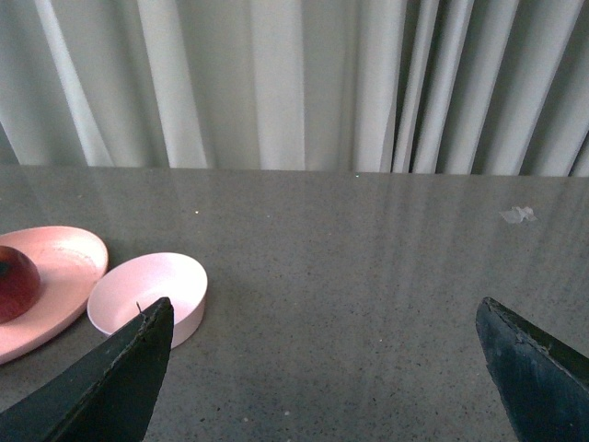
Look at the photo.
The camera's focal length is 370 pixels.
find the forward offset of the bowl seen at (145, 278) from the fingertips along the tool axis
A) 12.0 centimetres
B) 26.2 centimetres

B) 26.2 centimetres

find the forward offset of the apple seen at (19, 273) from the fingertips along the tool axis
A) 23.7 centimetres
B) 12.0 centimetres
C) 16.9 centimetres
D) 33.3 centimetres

A) 23.7 centimetres

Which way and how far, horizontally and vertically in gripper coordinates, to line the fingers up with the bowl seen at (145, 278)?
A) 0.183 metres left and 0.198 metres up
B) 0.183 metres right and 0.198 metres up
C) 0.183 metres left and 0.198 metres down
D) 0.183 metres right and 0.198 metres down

C) 0.183 metres left and 0.198 metres down

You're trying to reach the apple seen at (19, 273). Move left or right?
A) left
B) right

A) left

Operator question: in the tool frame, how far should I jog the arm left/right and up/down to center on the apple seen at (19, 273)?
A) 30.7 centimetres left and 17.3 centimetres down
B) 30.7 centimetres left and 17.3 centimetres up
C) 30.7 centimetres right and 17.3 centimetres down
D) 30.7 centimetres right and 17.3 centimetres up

A) 30.7 centimetres left and 17.3 centimetres down

